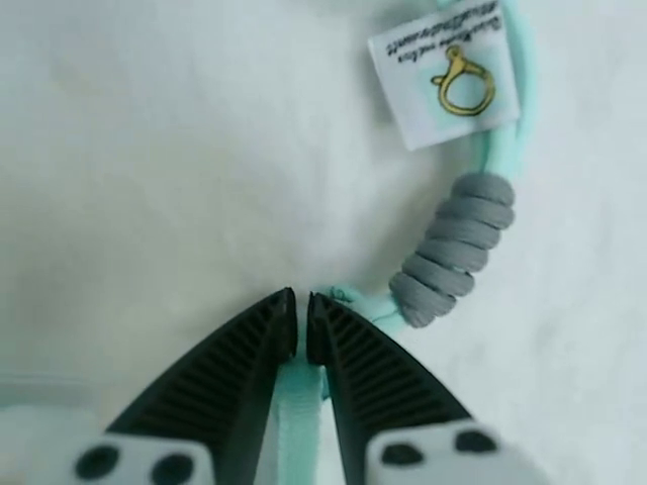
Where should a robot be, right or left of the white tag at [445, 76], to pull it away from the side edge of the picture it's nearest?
left
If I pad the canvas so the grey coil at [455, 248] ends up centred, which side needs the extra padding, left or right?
right
